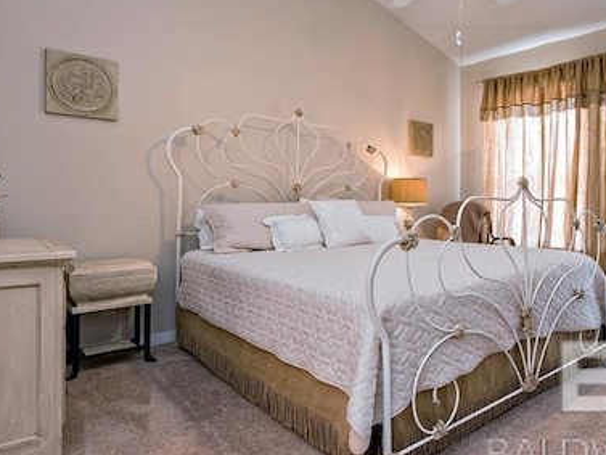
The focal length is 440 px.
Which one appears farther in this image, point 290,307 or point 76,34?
point 76,34

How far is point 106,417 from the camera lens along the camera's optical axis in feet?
7.27

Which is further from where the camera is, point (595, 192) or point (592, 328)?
point (595, 192)

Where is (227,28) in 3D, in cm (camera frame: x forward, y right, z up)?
(347, -55, 153)

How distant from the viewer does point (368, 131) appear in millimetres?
4337

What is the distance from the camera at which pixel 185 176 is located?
337cm

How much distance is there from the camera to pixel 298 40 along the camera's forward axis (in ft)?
12.5

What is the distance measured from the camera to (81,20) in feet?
9.73

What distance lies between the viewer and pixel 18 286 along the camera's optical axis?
175 cm

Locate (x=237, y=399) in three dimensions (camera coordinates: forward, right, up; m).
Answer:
(2.33, -0.31, -0.85)

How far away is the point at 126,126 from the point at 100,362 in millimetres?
1510

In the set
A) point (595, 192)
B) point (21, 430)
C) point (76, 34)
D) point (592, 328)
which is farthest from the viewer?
point (595, 192)

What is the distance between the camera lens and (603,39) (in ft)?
12.2

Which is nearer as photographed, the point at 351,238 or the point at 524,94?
the point at 351,238

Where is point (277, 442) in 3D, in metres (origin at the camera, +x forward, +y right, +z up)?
(1.88, -0.09, -0.87)

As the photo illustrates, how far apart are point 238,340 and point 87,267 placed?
996 mm

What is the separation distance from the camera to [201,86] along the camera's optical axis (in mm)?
3388

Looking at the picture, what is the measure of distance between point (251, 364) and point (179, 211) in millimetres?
1474

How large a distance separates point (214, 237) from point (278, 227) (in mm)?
420

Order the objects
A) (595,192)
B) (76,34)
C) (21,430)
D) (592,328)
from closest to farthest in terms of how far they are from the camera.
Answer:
(21,430), (592,328), (76,34), (595,192)

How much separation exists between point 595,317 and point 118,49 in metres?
3.37

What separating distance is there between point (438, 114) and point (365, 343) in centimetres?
413

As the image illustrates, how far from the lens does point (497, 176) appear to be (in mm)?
4627
